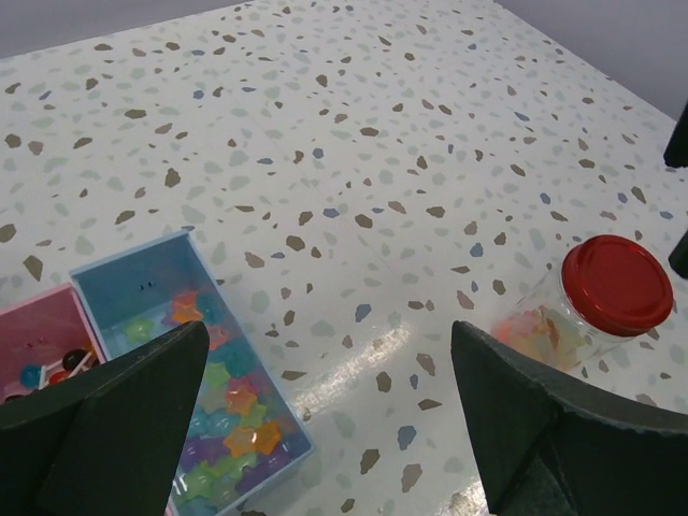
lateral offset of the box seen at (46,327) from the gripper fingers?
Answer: Left by 18.4 cm
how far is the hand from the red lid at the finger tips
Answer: 19.3 cm
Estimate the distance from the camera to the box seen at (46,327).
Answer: 26.2 cm
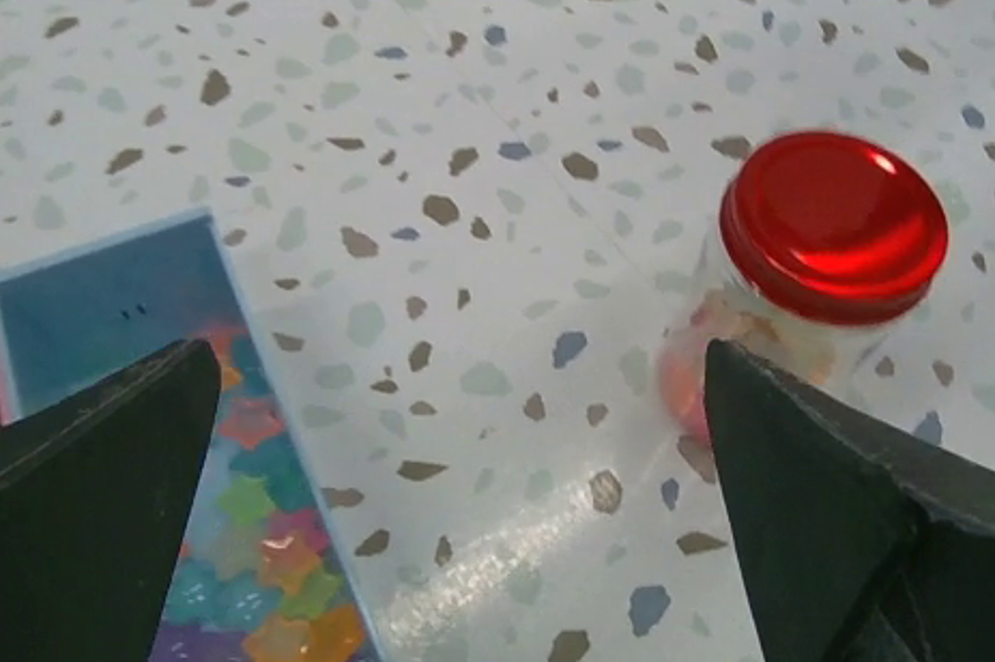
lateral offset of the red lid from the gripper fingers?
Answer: Right by 10.2 cm
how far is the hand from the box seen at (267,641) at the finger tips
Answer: 17.9 cm
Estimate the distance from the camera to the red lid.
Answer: 23.9 cm
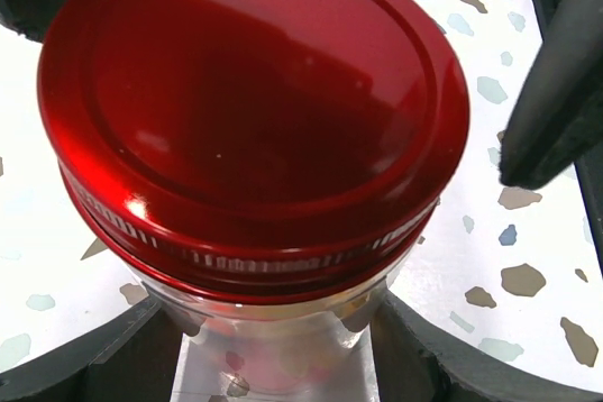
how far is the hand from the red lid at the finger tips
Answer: 9.7 cm
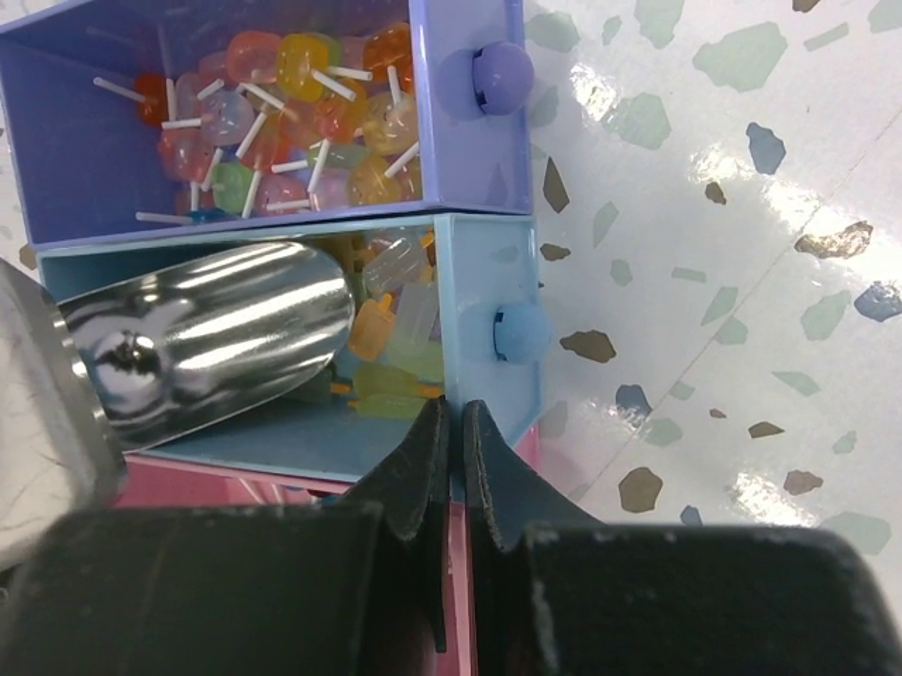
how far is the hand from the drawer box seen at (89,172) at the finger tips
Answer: 18.1 cm
